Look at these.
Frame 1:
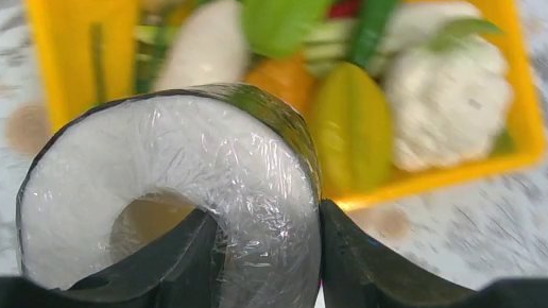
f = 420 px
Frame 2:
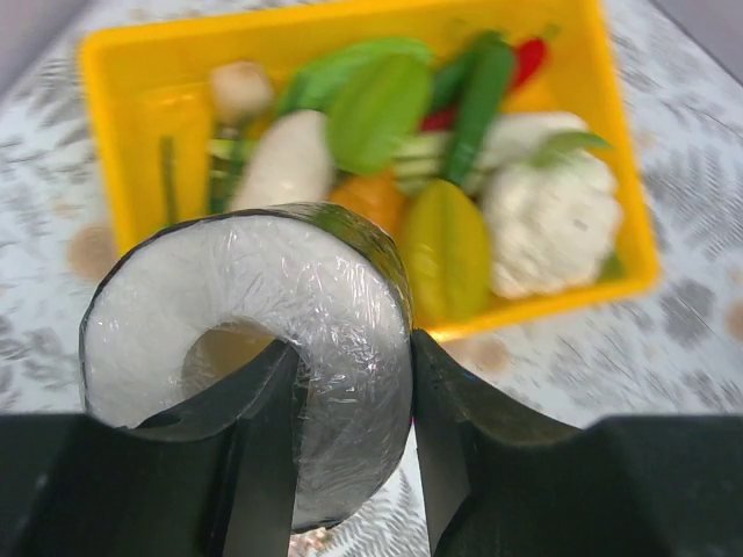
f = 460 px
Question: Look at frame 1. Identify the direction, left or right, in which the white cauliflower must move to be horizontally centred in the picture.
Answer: Left

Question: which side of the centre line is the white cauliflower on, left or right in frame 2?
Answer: Right

